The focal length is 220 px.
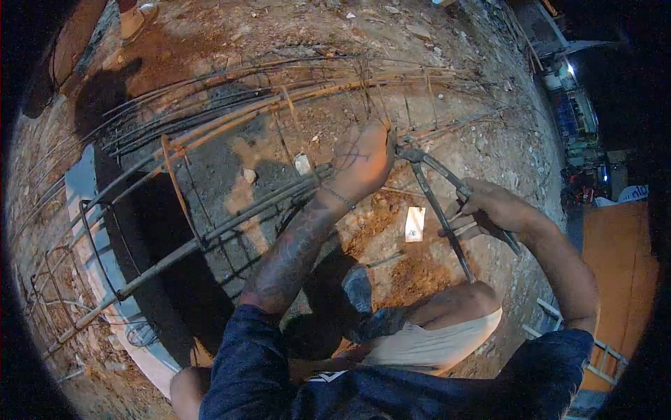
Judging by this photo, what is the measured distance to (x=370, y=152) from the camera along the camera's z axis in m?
0.244

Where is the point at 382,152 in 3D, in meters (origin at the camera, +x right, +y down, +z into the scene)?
(0.055, -0.066, 0.252)

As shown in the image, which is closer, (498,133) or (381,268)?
(381,268)

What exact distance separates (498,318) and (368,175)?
324 millimetres

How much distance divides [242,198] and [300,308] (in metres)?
0.322

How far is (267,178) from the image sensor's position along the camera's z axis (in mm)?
524

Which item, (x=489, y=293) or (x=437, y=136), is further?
(x=437, y=136)

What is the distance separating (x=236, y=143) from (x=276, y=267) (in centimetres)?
38.1

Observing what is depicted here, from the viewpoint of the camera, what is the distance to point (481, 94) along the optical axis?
1.077 metres

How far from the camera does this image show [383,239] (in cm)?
64.9

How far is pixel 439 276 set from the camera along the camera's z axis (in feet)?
2.429

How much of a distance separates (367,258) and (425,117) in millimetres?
604

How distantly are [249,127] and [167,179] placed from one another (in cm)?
36.5

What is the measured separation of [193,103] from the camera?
1.436ft

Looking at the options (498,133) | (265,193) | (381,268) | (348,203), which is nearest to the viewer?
(348,203)

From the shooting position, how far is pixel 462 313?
290 mm

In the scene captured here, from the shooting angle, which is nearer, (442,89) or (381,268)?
(381,268)

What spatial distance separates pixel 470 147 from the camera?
0.899m

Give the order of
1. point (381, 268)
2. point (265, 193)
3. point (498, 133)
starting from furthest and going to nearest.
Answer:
point (498, 133)
point (381, 268)
point (265, 193)

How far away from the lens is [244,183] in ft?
1.616

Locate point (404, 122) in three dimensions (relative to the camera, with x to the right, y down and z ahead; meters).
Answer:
(0.244, -0.307, 0.711)

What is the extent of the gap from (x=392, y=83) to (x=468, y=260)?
0.823m

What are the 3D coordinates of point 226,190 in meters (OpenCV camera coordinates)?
(-0.274, -0.041, 0.481)
